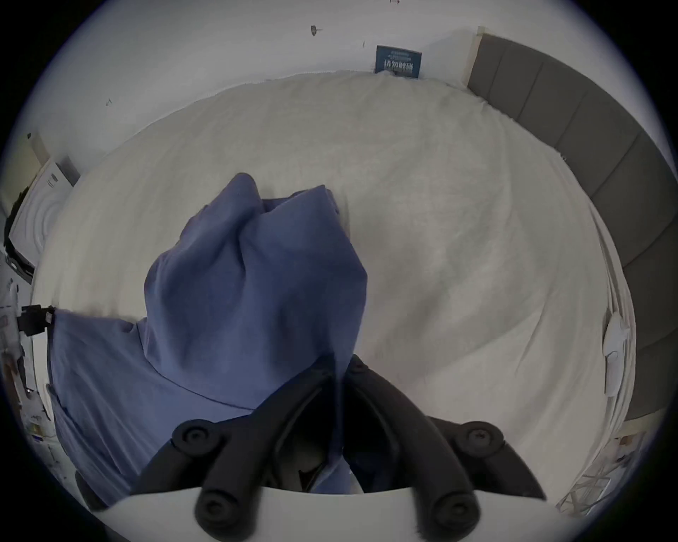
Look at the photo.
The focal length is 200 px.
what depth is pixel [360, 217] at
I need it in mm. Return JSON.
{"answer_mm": 153}
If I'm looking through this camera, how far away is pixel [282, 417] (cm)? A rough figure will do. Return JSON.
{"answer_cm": 5}
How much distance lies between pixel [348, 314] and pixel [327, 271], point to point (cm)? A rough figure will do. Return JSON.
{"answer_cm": 3}
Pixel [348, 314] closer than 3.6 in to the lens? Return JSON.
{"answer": false}
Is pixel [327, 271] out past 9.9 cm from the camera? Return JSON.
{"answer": true}
